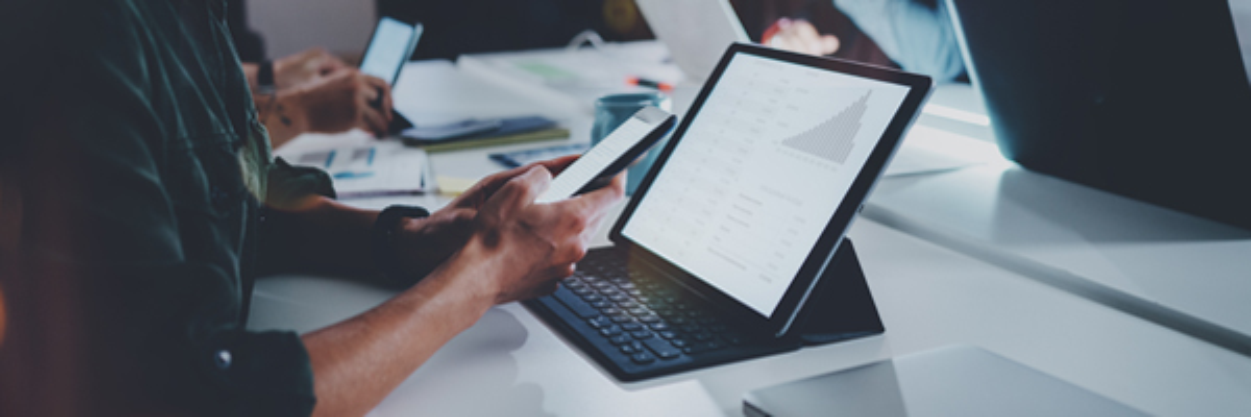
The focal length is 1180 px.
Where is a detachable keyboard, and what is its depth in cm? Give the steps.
Pixel: (645, 320)
Edge pixels: (528, 301), (797, 347)
Size in the image = √((797 − 528)² + (347 − 301)²) = 273 px
Real size ≈ 24.9 cm
Depth = focal length × real size ÷ size in the image = 1180 × 24.9 ÷ 273 = 107.6 cm
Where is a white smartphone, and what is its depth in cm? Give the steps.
Pixel: (611, 155)
Edge pixels: (536, 201), (668, 113)
Size in the image = √((668 − 536)² + (201 − 113)²) = 159 px
Real size ≈ 15.0 cm
Depth = focal length × real size ÷ size in the image = 1180 × 15.0 ÷ 159 = 111.3 cm
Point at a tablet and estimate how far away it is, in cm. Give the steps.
Pixel: (770, 178)
Edge pixels: (674, 278), (870, 69)
Size in the image = √((870 − 674)² + (278 − 69)²) = 287 px
Real size ≈ 26.2 cm
Depth = focal length × real size ÷ size in the image = 1180 × 26.2 ÷ 287 = 107.7 cm
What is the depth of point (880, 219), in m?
1.42
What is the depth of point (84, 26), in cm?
80.6
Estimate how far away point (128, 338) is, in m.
0.82
